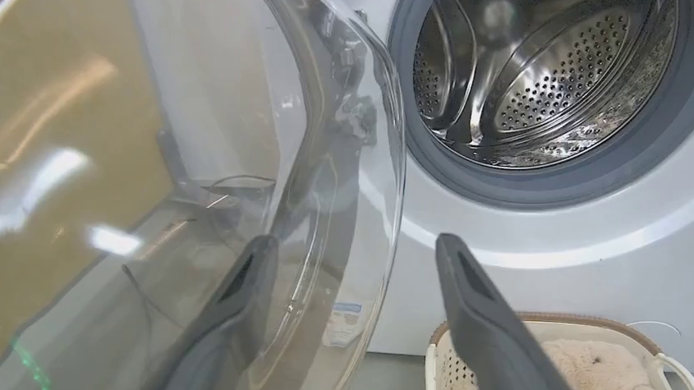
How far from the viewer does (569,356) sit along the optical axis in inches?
19.07

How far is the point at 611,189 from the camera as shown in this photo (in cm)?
46.1

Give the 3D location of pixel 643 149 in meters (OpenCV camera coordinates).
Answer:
(0.334, -0.053, 0.435)

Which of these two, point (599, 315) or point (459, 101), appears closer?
point (599, 315)

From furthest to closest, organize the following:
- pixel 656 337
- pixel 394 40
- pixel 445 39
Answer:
pixel 445 39
pixel 656 337
pixel 394 40

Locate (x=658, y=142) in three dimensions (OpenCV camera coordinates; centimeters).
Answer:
(34.3, -5.9, 42.3)

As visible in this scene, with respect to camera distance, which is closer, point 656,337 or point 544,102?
point 656,337

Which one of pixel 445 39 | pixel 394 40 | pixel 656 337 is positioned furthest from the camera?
pixel 445 39

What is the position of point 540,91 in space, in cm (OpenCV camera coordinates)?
(37.5, -20.0, 77.1)

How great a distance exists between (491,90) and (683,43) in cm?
41.1

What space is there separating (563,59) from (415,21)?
46.7cm

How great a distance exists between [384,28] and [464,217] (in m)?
0.251

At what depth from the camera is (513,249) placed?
52.4 centimetres

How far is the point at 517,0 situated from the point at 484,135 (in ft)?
0.836

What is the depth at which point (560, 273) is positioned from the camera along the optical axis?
1.679 feet

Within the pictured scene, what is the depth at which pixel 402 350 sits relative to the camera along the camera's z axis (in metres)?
0.653

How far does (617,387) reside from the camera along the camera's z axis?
17.47 inches

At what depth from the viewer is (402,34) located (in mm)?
420

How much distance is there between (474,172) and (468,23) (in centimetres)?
37.8

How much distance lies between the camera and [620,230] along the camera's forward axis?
48.0cm

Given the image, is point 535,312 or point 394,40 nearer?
point 394,40

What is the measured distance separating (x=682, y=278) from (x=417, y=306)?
1.150 ft

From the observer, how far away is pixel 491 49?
0.756 m
